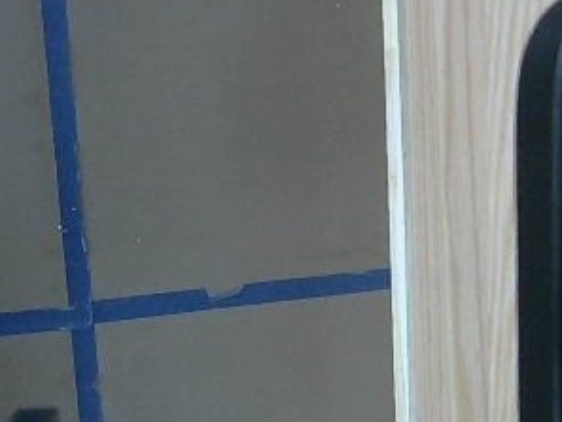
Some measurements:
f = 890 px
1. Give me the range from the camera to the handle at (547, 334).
14.1 cm.
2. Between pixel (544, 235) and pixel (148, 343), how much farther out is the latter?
22.4 cm.
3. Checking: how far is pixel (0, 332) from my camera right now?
35.0 cm.
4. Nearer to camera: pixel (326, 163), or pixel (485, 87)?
Pixel (485, 87).
